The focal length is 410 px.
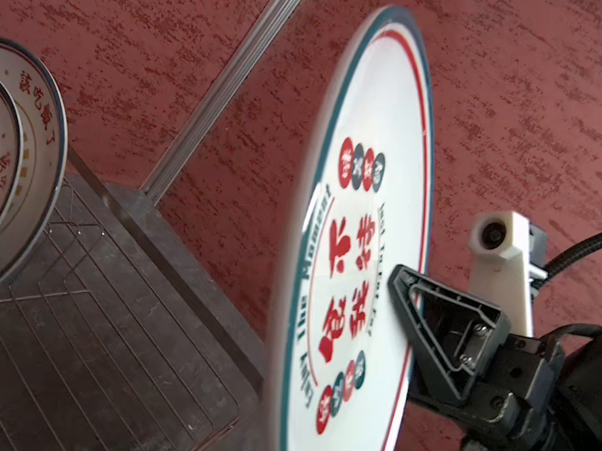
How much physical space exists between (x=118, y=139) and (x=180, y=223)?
0.684ft

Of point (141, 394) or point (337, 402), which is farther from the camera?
point (141, 394)

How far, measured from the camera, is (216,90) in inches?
32.92

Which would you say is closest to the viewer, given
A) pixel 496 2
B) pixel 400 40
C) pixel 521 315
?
pixel 400 40

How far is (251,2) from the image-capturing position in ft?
2.538

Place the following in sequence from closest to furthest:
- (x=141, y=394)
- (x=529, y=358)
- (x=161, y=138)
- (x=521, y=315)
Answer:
(x=529, y=358) < (x=521, y=315) < (x=141, y=394) < (x=161, y=138)

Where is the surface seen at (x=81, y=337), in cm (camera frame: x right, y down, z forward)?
(-22.9, 10.9, 41.6)

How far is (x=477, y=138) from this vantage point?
69.8cm

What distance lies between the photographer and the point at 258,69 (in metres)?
0.837

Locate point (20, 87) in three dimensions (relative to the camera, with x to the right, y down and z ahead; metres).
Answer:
(-0.216, -0.099, 0.308)

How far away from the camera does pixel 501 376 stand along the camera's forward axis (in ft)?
0.833

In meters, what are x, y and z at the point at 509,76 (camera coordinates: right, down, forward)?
(0.328, -0.220, 0.689)

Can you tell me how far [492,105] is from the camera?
0.694 meters

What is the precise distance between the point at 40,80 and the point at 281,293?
28.8cm

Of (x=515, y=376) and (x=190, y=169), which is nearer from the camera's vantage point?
(x=515, y=376)

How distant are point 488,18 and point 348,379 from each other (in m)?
0.698

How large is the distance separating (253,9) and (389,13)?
702mm

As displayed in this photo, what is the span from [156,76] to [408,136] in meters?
0.612

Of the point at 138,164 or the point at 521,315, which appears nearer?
the point at 521,315

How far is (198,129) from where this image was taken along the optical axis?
858 mm

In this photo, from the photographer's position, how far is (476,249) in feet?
1.028

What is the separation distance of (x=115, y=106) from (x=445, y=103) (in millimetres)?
553

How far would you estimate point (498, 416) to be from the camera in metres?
0.231
